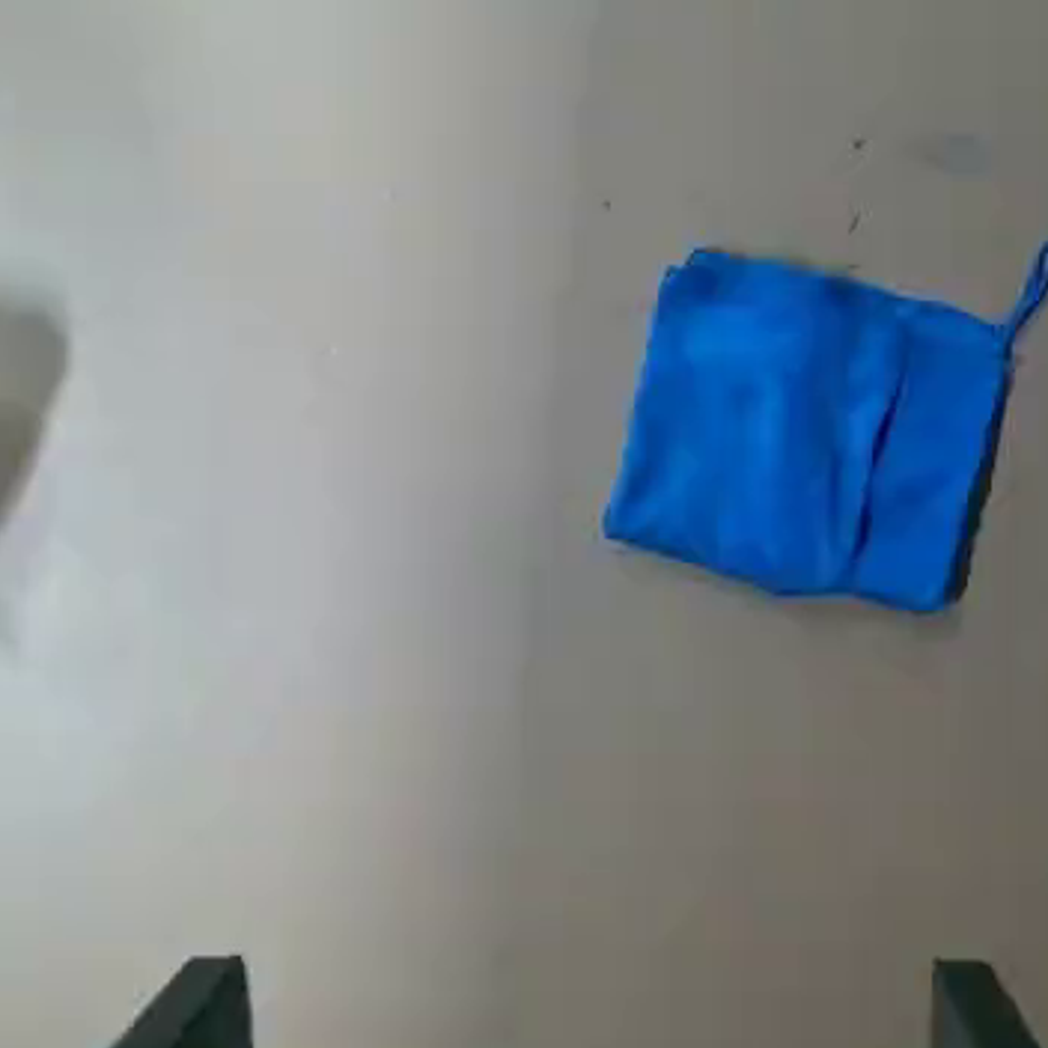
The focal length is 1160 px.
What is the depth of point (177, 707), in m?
0.593
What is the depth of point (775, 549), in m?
0.553
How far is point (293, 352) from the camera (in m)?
0.565
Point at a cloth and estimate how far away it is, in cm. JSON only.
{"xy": [814, 412], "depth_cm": 54.5}
